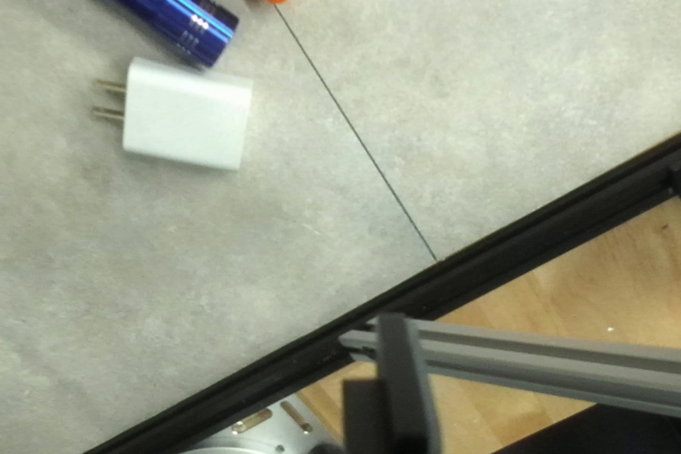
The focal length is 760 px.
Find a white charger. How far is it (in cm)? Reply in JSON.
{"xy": [182, 116], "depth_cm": 32.5}
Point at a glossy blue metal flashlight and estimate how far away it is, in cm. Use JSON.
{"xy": [196, 24], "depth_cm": 30.9}
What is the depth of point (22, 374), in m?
0.427
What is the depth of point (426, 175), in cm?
37.6
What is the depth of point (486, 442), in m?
0.487
